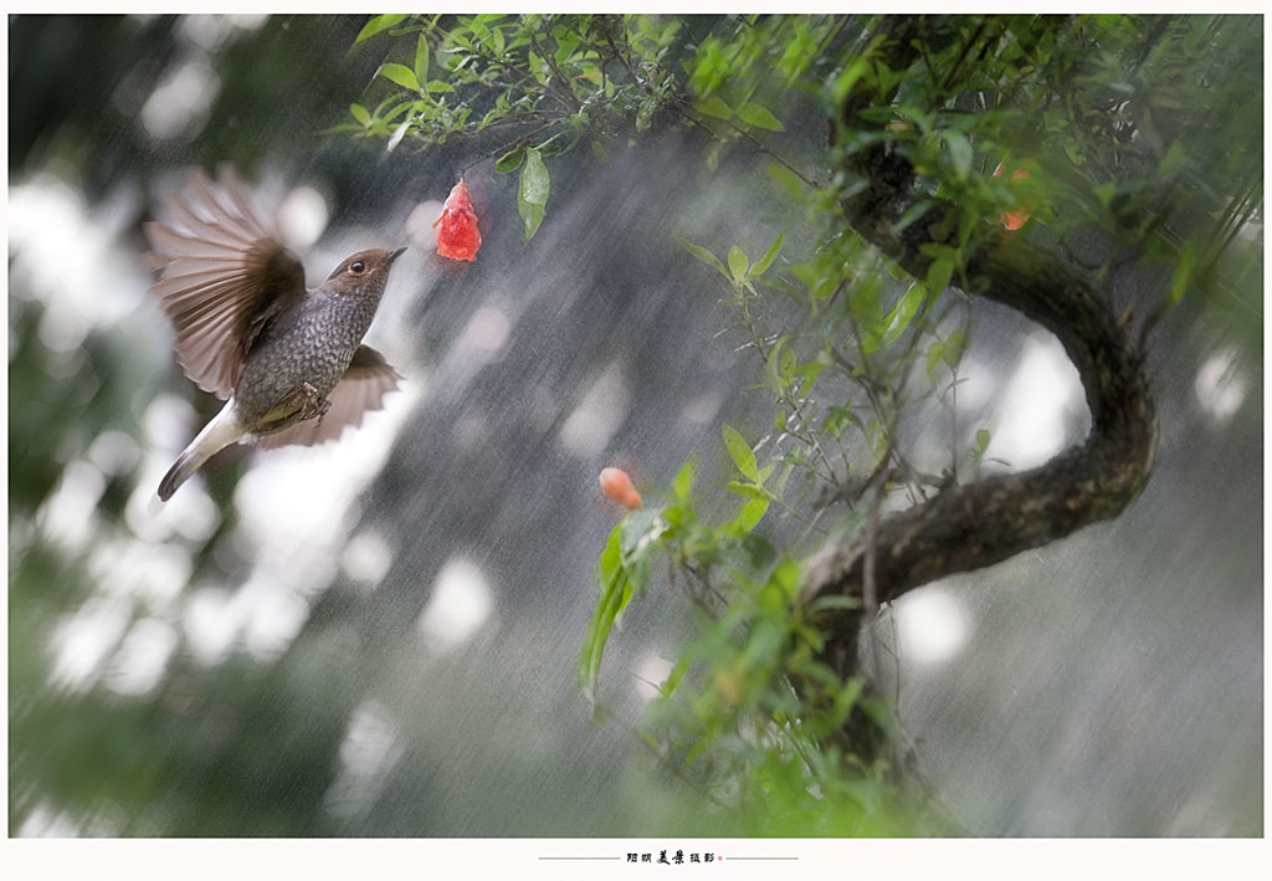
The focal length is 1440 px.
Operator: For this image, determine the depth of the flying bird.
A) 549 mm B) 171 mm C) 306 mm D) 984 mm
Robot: A)
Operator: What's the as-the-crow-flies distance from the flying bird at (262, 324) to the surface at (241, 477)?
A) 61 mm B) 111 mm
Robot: A)
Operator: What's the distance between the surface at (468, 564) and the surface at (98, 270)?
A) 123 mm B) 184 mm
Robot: B)
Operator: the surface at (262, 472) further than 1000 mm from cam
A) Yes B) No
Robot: B)
